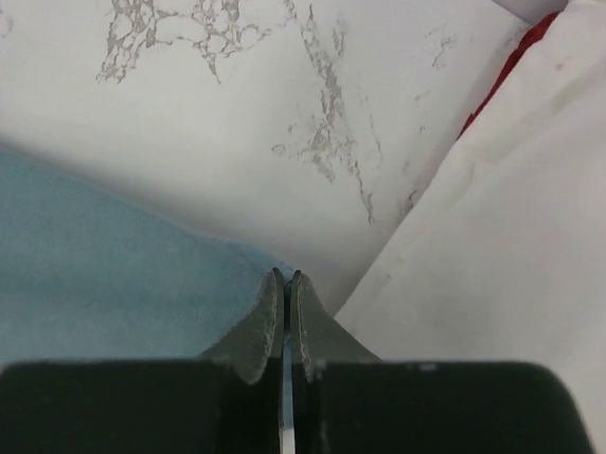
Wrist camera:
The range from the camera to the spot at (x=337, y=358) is 3.1 in.
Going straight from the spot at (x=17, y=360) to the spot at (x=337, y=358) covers 6.4 in.
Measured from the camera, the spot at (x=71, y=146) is 7.4 in away.
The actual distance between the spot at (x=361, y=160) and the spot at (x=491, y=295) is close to 3.4 in.
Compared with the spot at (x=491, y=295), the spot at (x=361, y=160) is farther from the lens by 2.0 in.
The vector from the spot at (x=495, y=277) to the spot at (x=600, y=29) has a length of 4.3 in.
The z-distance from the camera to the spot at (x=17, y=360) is 6.8 in.
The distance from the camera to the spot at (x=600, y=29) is 6.5 in.
